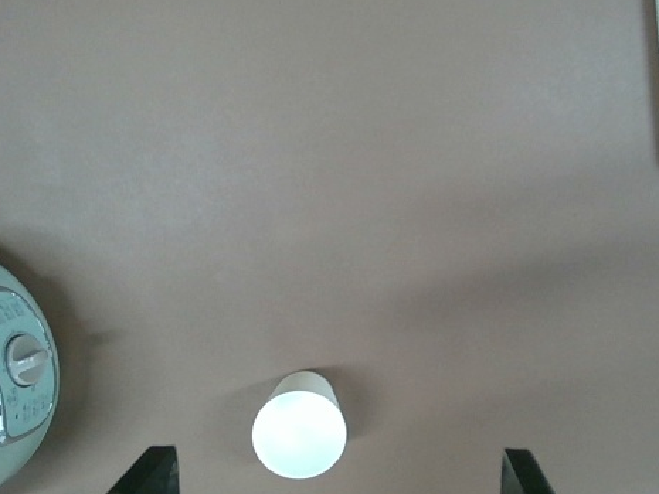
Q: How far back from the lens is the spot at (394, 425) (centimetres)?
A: That's 53.4 cm.
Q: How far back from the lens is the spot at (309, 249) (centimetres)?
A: That's 51.6 cm.
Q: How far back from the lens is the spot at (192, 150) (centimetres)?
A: That's 50.7 cm.
